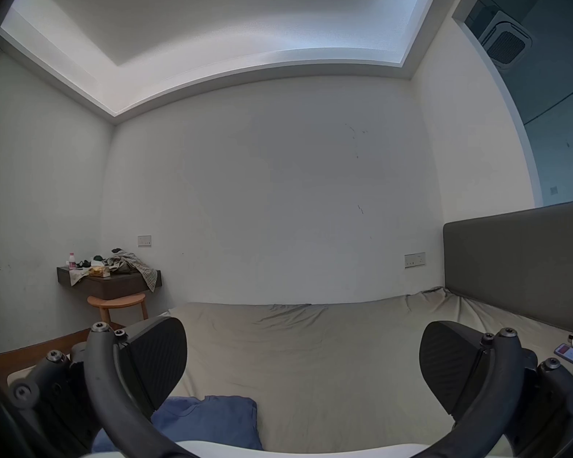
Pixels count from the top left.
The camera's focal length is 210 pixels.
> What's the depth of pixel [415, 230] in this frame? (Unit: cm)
roughly 131.9 cm
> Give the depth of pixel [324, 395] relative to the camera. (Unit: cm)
roughly 47.9 cm
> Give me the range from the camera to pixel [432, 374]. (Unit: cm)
roughly 6.6 cm
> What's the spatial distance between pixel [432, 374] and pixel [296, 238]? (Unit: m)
roughly 1.359 m
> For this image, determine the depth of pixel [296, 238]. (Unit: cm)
roughly 142.5 cm
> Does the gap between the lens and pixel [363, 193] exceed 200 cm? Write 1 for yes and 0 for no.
0
